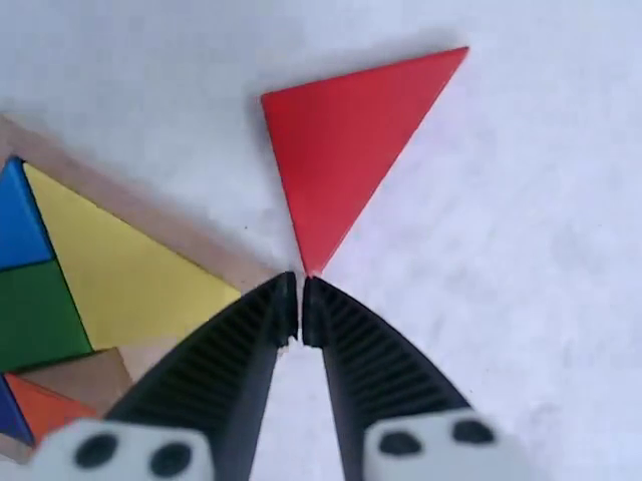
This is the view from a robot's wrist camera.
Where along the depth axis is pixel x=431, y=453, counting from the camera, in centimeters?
7.4 cm, roughly.

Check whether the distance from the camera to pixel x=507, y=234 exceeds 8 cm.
yes

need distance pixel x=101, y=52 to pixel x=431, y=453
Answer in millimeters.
They're about 156 mm apart.

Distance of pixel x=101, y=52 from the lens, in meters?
0.152 m or so.

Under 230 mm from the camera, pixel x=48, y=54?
yes

